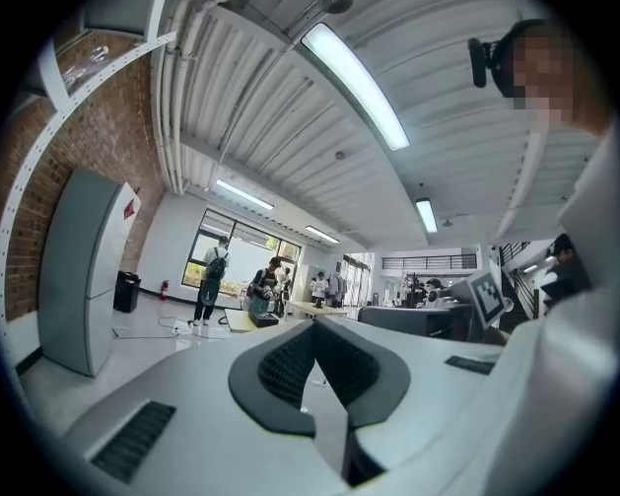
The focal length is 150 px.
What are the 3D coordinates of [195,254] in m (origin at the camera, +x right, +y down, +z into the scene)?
(-2.906, 0.185, 3.270)

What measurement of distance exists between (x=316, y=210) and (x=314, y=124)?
76.29 inches

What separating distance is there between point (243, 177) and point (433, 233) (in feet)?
13.83

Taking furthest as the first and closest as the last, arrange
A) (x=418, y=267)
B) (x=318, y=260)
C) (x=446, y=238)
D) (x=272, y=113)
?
(x=318, y=260), (x=418, y=267), (x=446, y=238), (x=272, y=113)

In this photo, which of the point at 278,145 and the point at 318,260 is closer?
the point at 278,145

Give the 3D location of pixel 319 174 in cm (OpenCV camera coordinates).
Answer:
(15.3, -115.3, 217.7)

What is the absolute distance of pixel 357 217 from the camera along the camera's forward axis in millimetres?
3251

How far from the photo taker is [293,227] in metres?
4.69

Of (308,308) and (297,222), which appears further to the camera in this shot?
(297,222)

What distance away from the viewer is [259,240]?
14.680 ft

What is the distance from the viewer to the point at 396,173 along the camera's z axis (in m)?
1.54

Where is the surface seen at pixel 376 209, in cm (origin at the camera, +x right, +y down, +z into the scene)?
(130.7, -76.0, 276.1)

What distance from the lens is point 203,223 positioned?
3424 mm

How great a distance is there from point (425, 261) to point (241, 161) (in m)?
5.15

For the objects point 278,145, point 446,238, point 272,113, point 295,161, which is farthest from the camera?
point 446,238

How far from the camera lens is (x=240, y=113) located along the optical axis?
127.2cm

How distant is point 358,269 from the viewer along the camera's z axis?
473.2cm

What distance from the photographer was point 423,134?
1.12 metres

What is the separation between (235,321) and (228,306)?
2.93 m

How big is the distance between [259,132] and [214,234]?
3020 mm

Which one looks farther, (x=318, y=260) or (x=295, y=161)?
(x=318, y=260)

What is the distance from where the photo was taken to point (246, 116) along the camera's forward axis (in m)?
1.35

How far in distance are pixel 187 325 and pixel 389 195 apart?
13.093ft
